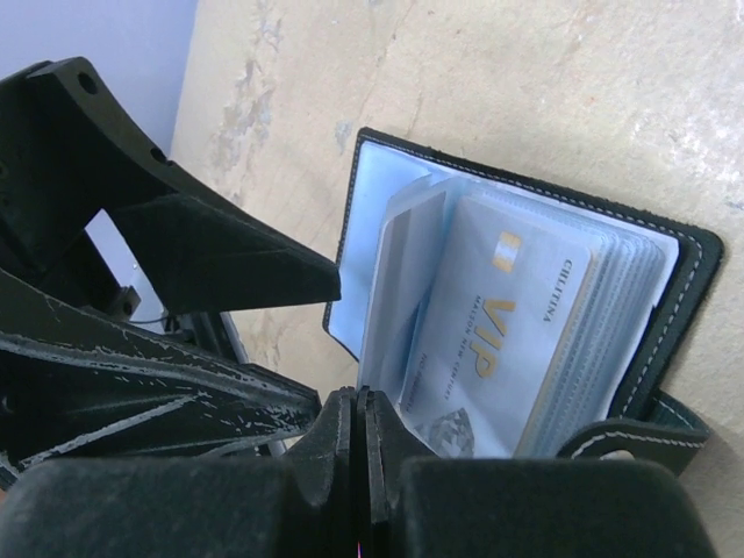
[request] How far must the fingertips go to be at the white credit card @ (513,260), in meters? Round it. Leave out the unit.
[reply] 0.06
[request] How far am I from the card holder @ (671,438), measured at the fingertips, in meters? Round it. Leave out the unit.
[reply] 0.08
